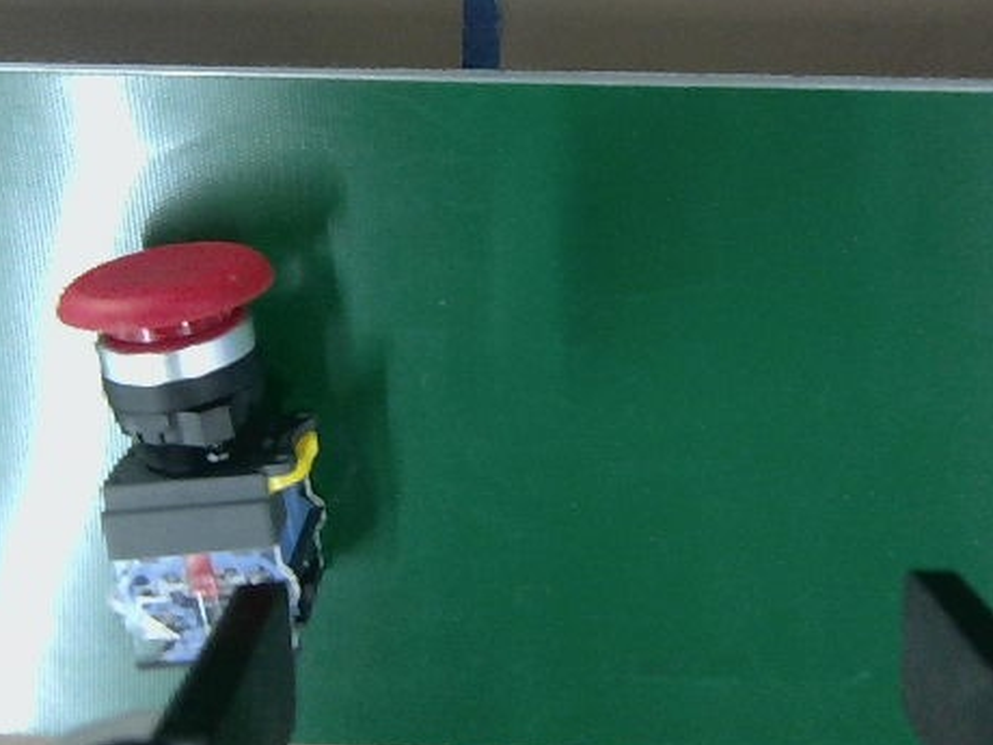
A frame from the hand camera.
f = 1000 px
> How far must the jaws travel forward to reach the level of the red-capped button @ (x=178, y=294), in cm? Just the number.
2.7
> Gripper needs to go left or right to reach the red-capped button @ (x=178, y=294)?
left
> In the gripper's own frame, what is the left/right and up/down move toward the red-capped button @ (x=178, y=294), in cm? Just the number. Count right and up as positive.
-7.3, 4.4
